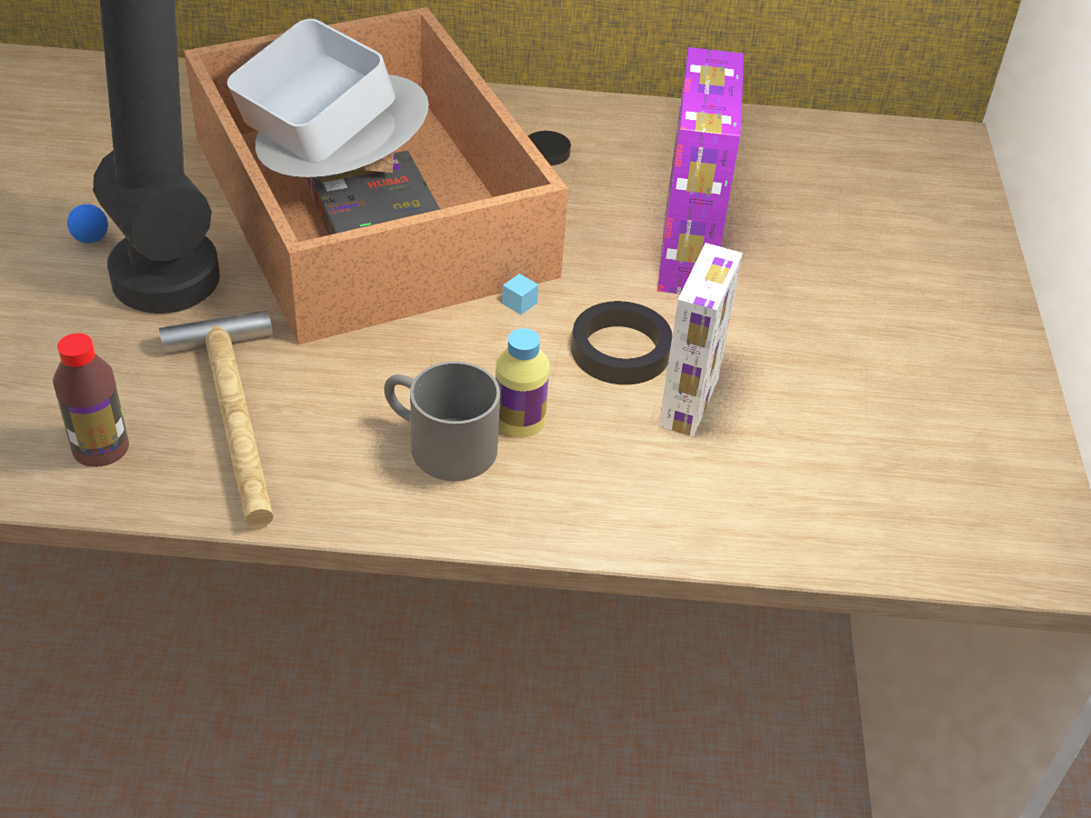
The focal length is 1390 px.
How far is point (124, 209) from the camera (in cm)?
137.3
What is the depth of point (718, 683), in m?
2.243
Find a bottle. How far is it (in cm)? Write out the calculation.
Pixel: (89, 404)
Endpoints: (59, 406), (118, 392)
Size in pixels = sqrt((118 - 59)^2 + (406 - 392)^2) = 61 px
Real size ≈ 5.2 cm
Depth = focal length * real size / size in pixels = 1390 * 5.2 / 61 = 118.5 cm
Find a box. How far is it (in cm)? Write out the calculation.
Pixel: (699, 338)
Endpoints: (680, 432), (716, 246)
Size in pixels = sqrt((716 - 680)^2 + (432 - 246)^2) = 189 px
Real size ≈ 18.6 cm
Depth = focal length * real size / size in pixels = 1390 * 18.6 / 189 = 136.8 cm
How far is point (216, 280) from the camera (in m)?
1.482
